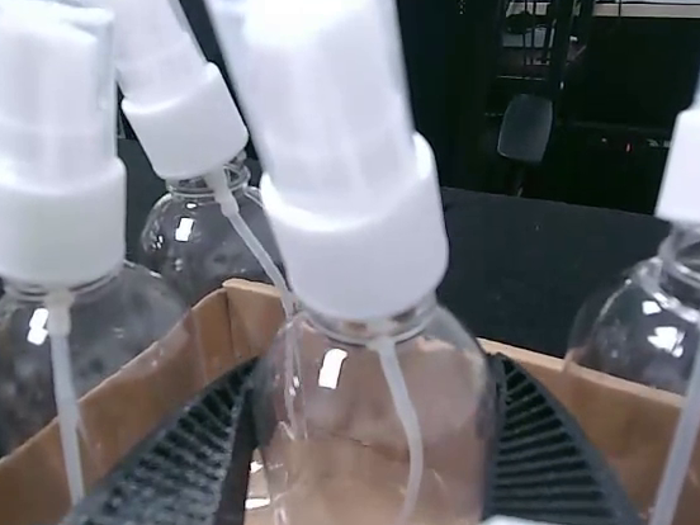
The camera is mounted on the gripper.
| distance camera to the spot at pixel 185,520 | 83 mm |
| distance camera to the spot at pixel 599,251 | 276 mm |
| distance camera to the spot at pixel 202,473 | 91 mm |
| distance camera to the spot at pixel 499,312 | 241 mm |
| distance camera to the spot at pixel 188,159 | 118 mm |
